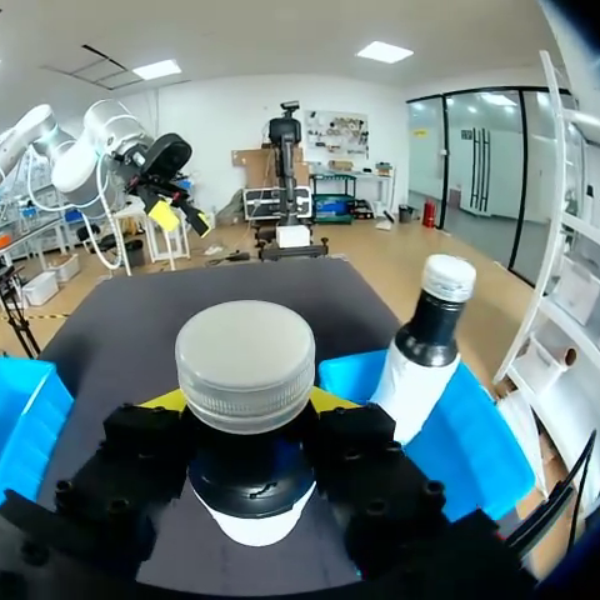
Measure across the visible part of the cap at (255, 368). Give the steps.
Real span ~ 4.3 cm
Edges: (176, 368), (314, 368)
Span in pixels = 314 - 176 = 138 px
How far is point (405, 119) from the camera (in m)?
3.537
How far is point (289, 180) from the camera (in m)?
2.316
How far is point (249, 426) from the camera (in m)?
0.072
